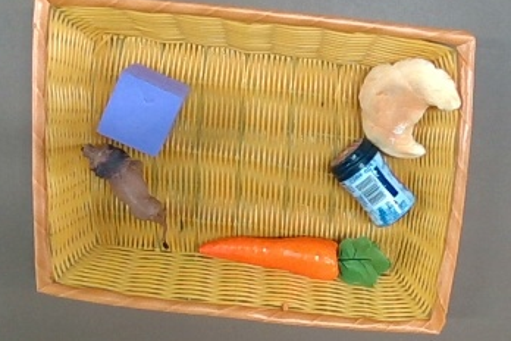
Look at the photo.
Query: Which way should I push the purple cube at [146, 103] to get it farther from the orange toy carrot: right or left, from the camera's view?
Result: Left.
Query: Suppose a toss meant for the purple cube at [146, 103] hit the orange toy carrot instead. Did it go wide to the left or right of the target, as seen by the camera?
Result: Right.
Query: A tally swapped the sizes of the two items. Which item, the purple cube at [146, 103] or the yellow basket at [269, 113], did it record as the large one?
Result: The purple cube.
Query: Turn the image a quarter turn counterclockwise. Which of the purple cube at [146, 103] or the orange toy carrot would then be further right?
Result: The orange toy carrot.
